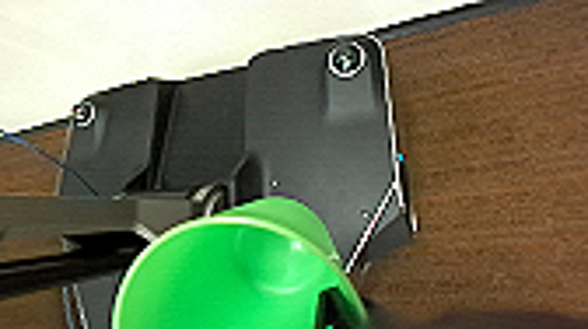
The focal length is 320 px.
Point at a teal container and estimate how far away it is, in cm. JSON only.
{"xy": [236, 271], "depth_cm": 17.8}
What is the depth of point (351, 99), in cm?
47.1
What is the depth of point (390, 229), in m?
0.454
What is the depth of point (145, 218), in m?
0.350
